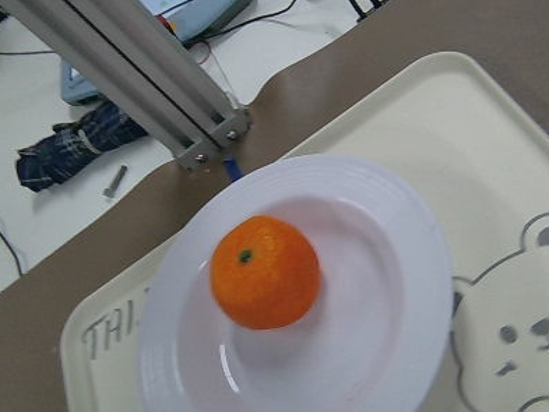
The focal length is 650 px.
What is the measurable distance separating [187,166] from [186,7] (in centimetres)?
35.0

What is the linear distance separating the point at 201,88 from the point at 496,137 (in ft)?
0.730

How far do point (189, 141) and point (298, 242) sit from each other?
0.545 ft

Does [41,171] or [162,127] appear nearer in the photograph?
[162,127]

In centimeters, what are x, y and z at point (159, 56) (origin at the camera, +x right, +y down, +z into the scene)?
(-8.2, -10.7, 46.7)

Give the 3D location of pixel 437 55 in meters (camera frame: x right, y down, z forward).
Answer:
(0.119, -0.110, 0.462)

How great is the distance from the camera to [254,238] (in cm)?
40.5

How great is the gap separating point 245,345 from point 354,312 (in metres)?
0.082

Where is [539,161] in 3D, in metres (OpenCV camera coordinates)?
(0.166, -0.028, 0.396)

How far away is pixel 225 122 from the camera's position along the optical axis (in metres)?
0.524

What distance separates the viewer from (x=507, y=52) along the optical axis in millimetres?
448

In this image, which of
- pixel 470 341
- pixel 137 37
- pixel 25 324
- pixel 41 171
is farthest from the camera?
pixel 41 171

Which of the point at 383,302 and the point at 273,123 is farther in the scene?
the point at 273,123

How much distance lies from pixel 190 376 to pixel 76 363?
0.112m

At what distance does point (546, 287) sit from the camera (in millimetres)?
358

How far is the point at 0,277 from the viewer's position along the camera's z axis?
80.5cm

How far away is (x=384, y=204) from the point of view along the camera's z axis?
0.425 m

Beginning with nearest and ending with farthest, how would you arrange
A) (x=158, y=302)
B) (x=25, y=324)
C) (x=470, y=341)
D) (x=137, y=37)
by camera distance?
(x=470, y=341) → (x=137, y=37) → (x=158, y=302) → (x=25, y=324)

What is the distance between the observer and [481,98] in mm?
440

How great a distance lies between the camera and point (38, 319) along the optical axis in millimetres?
563

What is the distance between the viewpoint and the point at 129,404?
471 millimetres

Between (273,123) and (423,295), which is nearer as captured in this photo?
(423,295)

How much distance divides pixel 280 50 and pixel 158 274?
0.341 meters
